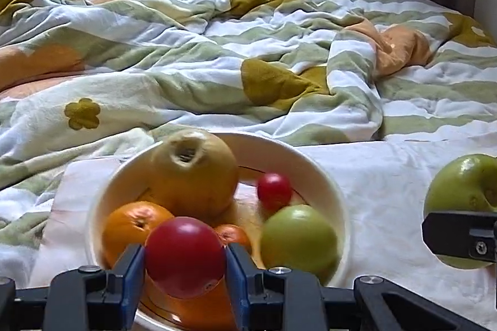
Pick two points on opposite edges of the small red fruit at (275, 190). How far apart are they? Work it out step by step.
Actual size ≈ 2.9 cm
Edges: (258, 199), (290, 183)
Size in pixels = √((290 − 258)² + (199 − 183)²) = 36 px
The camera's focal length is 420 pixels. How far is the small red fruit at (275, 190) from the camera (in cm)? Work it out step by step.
Distance = focal length × actual size ÷ size in pixels = 420 × 2.9 ÷ 36 = 33.8 cm
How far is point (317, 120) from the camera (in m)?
0.614
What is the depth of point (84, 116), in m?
0.721
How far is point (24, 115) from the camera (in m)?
0.715
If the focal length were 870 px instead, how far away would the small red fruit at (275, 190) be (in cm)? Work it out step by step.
Distance = focal length × actual size ÷ size in pixels = 870 × 2.9 ÷ 36 = 70.1 cm
